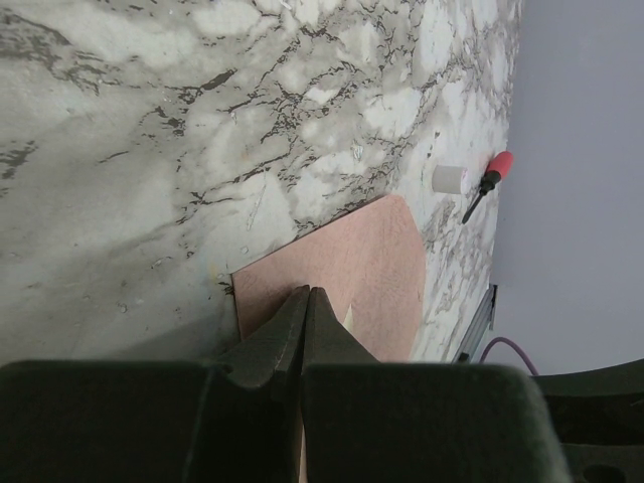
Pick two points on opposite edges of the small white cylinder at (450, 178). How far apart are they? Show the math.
Physical size ≈ 1.9 cm
Edge pixels: (449, 192), (451, 166)
Apparent size = √((451 − 449)² + (192 − 166)²) = 26 px
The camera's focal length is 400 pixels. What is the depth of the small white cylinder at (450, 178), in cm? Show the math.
Distance from the camera = focal length × physical size ÷ apparent size = 400 × 1.9 ÷ 26 = 29.2 cm
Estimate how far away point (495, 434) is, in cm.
3.0
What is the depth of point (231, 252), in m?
0.118
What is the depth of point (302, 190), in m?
0.145
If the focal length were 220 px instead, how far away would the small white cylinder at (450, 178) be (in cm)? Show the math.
Distance from the camera = focal length × physical size ÷ apparent size = 220 × 1.9 ÷ 26 = 16.1 cm
